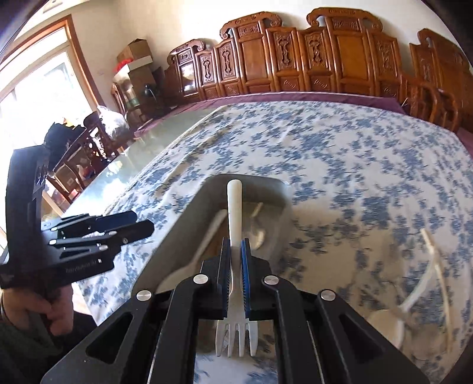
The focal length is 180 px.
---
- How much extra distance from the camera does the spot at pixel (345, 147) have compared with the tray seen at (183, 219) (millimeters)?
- Looks like 87 mm.
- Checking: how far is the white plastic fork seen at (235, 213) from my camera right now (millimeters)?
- It's roughly 145 mm from the lens.
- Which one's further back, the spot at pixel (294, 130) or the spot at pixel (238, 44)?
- The spot at pixel (238, 44), it's more distant.
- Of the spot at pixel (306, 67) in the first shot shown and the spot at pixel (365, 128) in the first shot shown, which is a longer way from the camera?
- I think the spot at pixel (306, 67) in the first shot shown.
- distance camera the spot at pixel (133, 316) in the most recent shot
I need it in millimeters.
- The depth is 53 mm.
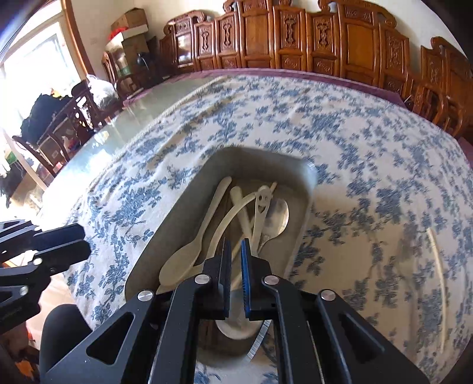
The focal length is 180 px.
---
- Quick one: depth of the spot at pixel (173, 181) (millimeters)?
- Close to 275 mm.
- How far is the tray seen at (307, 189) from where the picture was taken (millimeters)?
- Approximately 200 mm.
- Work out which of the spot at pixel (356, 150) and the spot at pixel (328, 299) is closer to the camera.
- The closer one is the spot at pixel (328, 299).
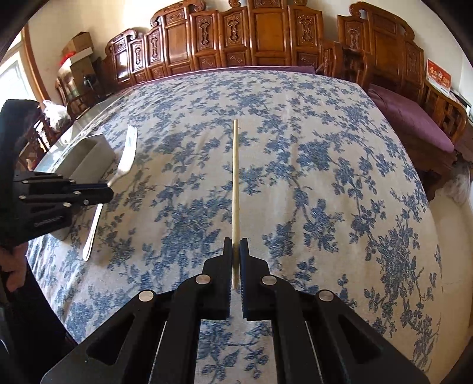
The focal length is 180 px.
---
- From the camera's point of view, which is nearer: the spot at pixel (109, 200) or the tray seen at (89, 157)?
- The spot at pixel (109, 200), by the look of it.
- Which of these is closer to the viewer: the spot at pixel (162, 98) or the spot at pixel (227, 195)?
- I'd say the spot at pixel (227, 195).
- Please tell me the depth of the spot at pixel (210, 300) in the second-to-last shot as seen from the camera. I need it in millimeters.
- 71 mm.
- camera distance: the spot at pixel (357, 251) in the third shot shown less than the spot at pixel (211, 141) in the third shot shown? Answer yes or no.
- yes
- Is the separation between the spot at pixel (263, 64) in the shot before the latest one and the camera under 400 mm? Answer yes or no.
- no
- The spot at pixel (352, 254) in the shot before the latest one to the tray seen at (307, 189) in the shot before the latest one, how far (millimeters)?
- I get 93 mm.
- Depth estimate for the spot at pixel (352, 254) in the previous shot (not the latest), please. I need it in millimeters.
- Roughly 163 mm.
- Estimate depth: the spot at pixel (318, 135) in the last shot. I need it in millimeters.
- Its depth is about 255 mm.
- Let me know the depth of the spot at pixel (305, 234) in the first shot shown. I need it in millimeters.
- Roughly 214 mm from the viewpoint.
